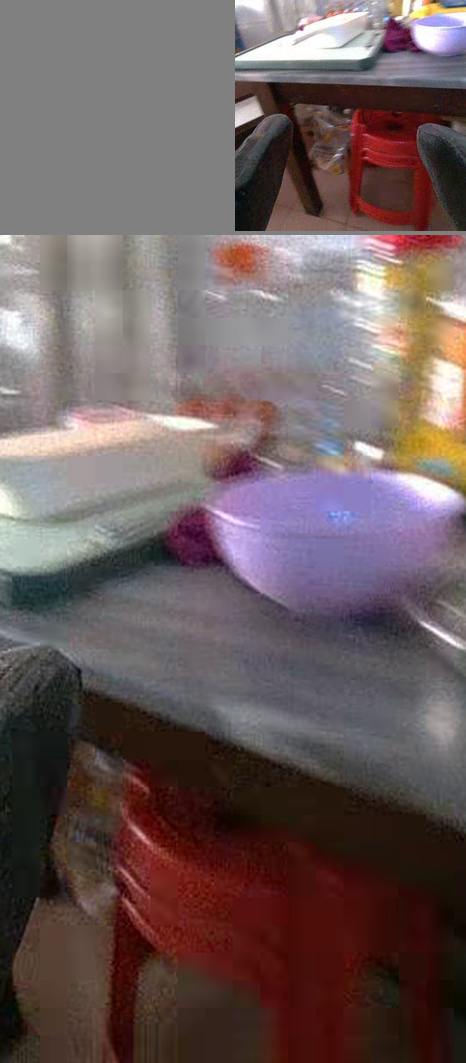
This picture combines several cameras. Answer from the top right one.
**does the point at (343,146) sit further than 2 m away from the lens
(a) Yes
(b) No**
b

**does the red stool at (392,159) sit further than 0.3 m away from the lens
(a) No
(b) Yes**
b

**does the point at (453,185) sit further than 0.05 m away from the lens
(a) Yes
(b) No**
a

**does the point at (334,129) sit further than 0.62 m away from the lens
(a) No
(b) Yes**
b

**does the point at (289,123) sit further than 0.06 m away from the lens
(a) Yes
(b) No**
a

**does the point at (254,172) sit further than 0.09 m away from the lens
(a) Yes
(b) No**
b

